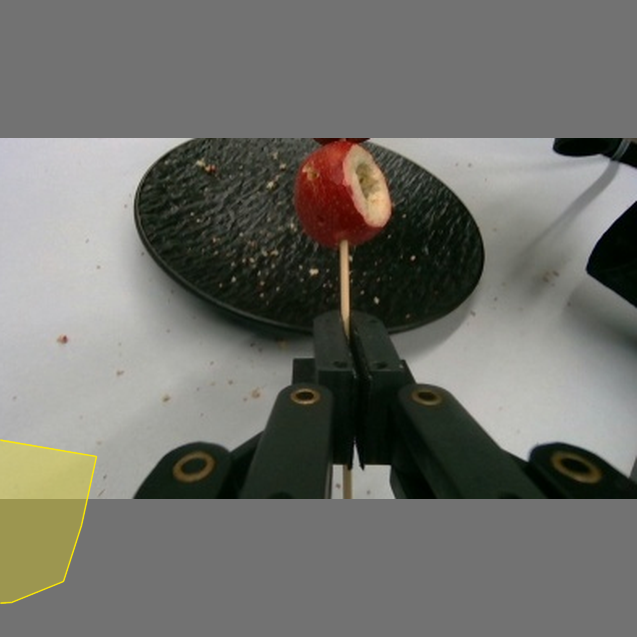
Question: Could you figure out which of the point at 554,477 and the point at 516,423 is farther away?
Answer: point at 516,423

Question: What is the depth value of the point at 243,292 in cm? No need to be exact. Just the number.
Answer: 16

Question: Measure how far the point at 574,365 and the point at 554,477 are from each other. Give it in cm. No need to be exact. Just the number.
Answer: 17

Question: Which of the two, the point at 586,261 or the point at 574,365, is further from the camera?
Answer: point at 586,261

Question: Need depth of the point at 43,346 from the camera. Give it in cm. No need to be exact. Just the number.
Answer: 15

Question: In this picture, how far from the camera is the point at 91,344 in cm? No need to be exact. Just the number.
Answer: 15

